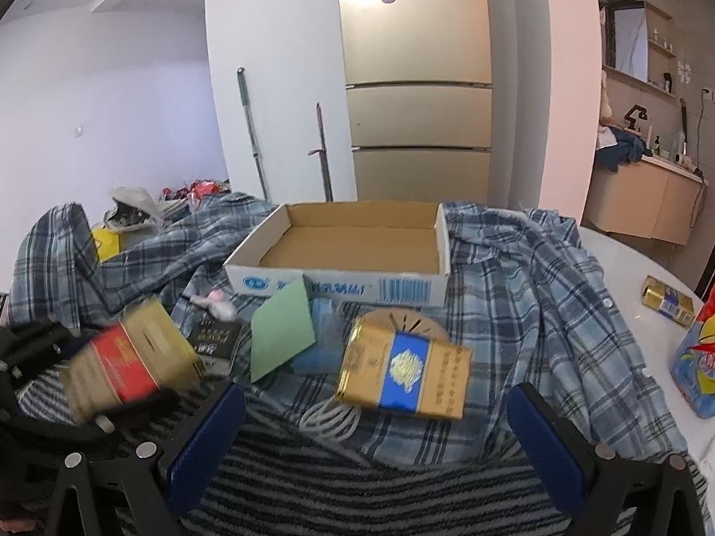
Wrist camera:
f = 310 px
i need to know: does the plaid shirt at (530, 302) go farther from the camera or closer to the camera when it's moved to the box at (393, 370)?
Closer.
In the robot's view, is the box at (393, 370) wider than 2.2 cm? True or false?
True.
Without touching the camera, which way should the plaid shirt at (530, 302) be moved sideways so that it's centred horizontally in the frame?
Left.
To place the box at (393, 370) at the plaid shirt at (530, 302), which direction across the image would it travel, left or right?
Right.
